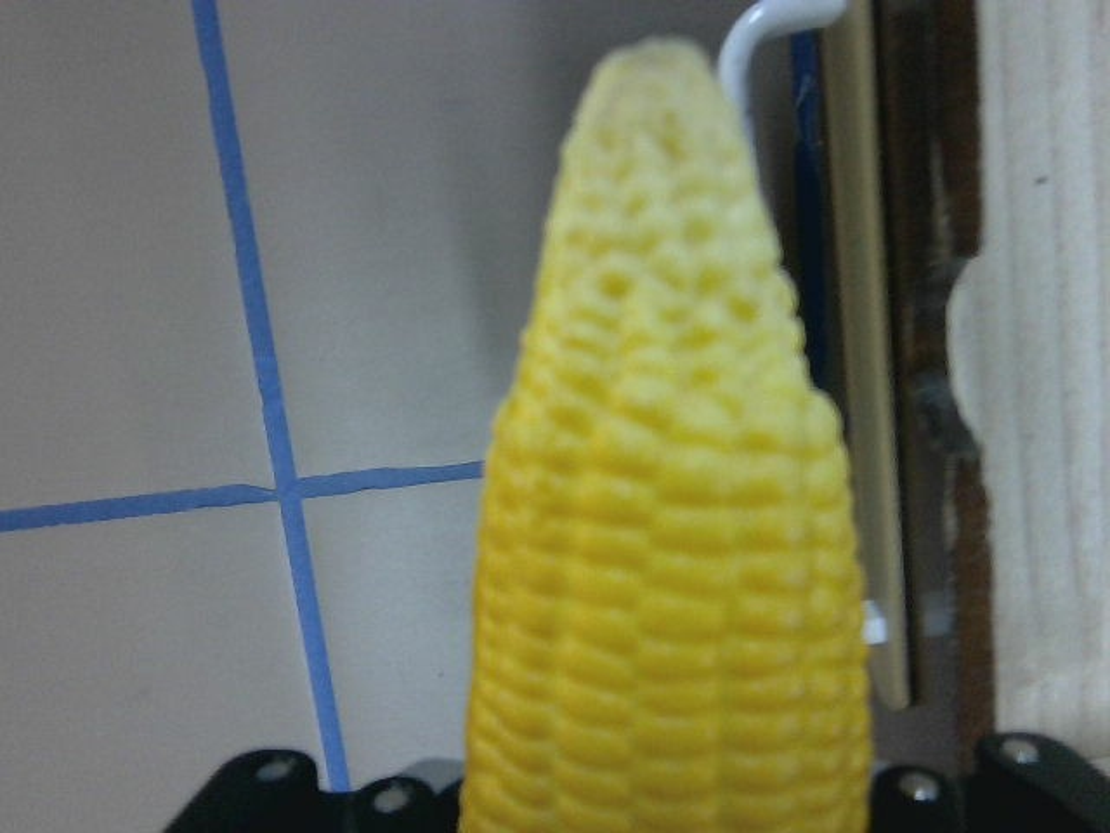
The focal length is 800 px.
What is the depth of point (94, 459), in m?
0.361
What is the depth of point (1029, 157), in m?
0.156
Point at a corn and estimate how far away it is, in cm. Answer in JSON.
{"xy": [672, 684], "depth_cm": 9.3}
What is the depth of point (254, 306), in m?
0.353
